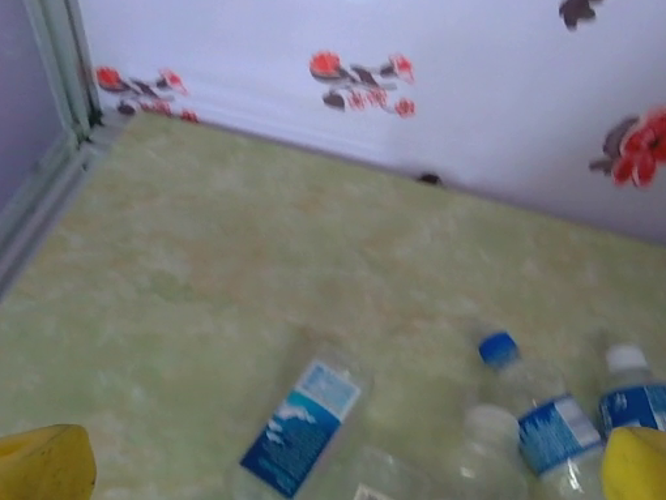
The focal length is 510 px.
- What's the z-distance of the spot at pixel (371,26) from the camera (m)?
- Roughly 0.475 meters
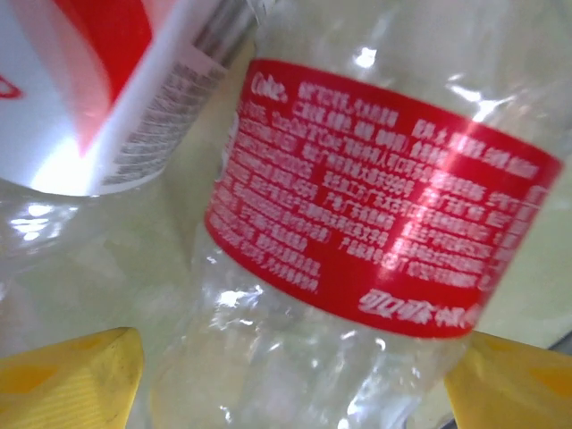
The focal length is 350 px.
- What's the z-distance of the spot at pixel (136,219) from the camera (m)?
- Roughly 0.111 meters
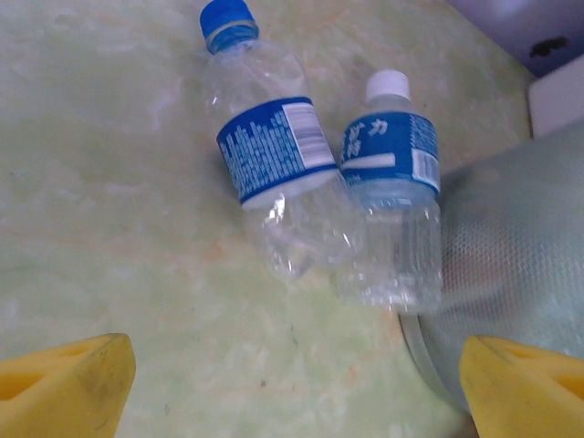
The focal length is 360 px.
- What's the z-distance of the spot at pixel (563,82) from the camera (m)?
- Roughly 0.410 meters
